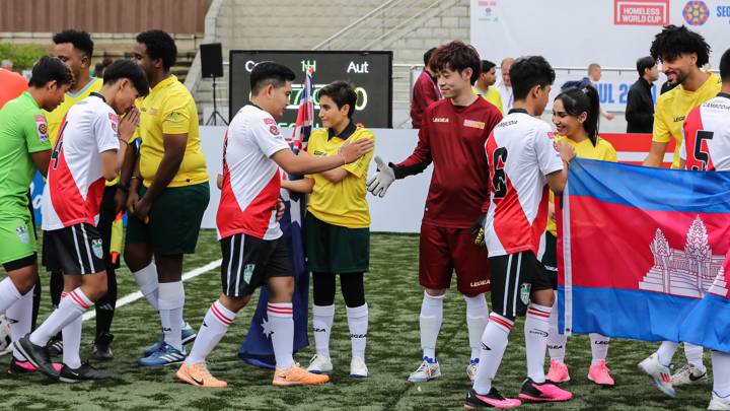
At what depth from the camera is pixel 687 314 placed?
12453 millimetres

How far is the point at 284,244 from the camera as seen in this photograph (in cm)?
1350

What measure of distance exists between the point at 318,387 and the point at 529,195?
1.97 m

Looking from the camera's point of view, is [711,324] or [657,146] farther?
[657,146]

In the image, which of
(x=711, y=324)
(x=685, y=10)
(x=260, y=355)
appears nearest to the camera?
(x=711, y=324)

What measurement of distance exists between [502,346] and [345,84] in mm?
2616

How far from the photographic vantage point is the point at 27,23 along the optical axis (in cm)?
5475

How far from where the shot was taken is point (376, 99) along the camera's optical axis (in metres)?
29.0

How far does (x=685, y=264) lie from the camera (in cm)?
1250

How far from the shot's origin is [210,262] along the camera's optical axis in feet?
74.8

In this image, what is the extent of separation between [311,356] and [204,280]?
19.7ft

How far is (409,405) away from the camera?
1241 cm

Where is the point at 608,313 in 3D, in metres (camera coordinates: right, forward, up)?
(1.32, 12.87, -0.58)

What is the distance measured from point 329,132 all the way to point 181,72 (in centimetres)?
3531

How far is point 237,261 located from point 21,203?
4.85 ft

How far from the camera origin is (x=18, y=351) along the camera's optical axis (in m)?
13.5

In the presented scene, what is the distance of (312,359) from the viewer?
14156mm

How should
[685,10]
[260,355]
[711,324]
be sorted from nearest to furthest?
[711,324], [260,355], [685,10]

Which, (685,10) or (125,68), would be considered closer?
(125,68)

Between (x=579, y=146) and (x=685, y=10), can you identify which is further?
(x=685, y=10)

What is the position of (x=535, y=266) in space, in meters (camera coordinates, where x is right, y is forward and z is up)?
(0.88, 12.20, -0.31)

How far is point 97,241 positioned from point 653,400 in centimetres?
321

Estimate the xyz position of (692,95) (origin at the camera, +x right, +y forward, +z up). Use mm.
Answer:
(1950, 14109, 651)
